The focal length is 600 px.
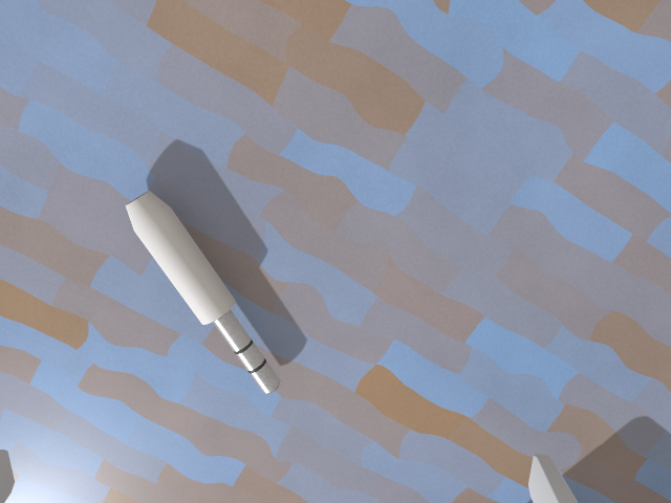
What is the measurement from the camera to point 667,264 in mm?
175

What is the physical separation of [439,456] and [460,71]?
123 millimetres

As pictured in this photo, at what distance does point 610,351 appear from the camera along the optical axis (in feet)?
0.607

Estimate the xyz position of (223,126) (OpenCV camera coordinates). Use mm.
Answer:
(-31, -34, 164)

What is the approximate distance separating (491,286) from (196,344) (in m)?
0.092

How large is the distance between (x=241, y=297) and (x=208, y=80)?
0.208ft

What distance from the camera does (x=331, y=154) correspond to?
16.6 cm

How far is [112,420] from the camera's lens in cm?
19.8

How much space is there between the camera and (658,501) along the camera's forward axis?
0.204 meters

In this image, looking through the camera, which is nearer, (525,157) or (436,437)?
(525,157)

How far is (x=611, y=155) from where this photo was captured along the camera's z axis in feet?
0.540

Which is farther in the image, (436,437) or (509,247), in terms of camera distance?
(436,437)

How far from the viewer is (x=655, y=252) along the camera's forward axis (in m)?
0.174

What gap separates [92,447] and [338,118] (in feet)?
0.447

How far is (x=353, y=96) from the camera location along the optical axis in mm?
161

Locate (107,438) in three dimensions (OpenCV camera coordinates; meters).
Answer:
(-0.076, 0.062, 0.200)
